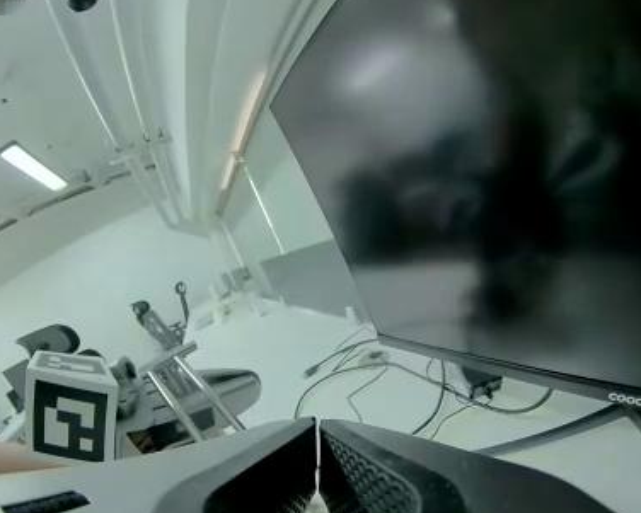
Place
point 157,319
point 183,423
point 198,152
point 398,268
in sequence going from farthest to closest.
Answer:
point 157,319 → point 198,152 → point 398,268 → point 183,423

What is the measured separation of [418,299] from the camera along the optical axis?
0.260 metres

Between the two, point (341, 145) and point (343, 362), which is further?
point (343, 362)

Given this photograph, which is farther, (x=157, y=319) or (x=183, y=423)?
(x=157, y=319)

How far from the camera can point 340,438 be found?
0.079 metres

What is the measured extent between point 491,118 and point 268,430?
203mm

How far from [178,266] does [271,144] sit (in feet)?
9.429

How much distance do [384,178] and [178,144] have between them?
2.159m

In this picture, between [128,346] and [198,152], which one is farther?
[128,346]

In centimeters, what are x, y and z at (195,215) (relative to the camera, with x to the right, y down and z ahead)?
(-175.8, -60.8, 345.9)

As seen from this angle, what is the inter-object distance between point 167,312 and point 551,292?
4015mm

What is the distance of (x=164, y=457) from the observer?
60mm

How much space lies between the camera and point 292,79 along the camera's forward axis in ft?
0.844

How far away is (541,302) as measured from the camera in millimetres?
150

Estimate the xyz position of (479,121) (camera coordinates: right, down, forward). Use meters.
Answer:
(0.098, -0.087, 0.141)

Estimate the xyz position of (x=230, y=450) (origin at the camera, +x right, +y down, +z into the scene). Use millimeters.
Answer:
(-31, 65, 70)

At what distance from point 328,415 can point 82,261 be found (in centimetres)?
427.8

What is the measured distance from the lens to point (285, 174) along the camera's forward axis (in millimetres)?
1351

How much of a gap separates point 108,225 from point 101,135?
128.7 cm

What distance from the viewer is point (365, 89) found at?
0.196 meters

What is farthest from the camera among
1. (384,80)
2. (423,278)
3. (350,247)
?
(350,247)

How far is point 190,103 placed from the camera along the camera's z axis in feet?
4.209

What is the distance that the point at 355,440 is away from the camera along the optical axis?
7.7cm
